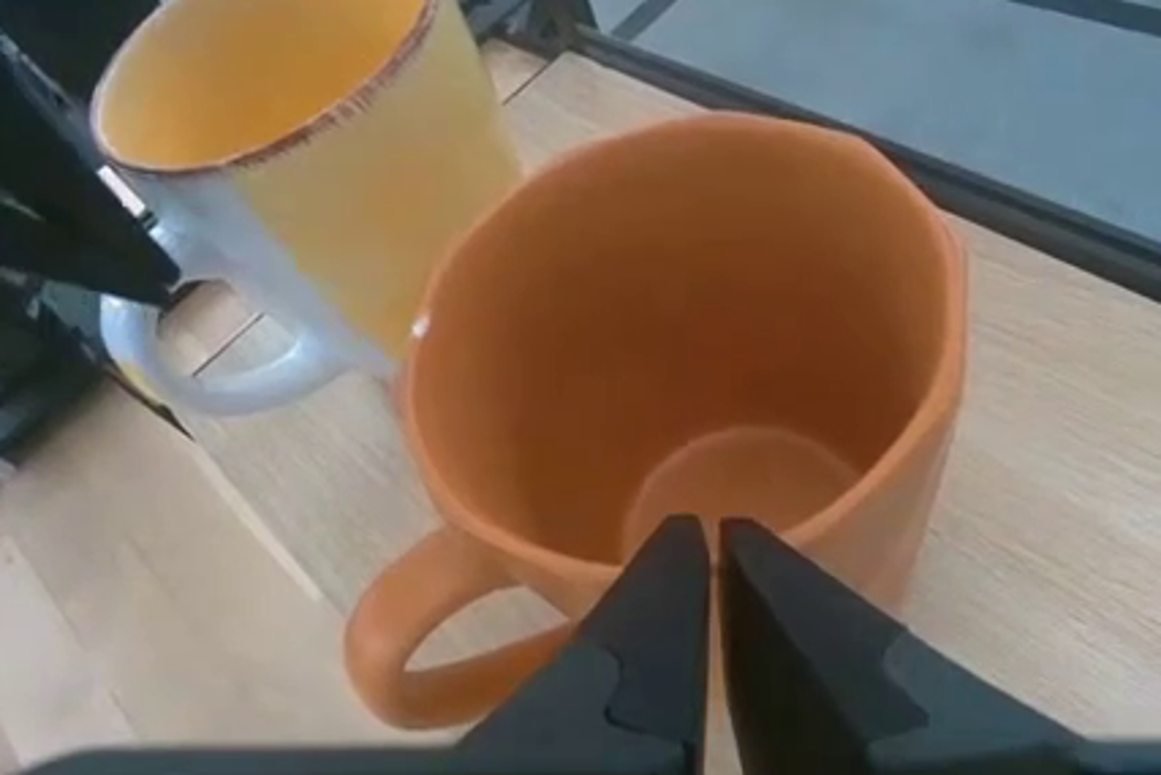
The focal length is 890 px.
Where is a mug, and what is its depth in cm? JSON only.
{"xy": [303, 137], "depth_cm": 18.3}
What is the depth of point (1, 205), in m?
0.157
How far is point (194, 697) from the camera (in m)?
0.406
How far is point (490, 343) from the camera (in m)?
0.169
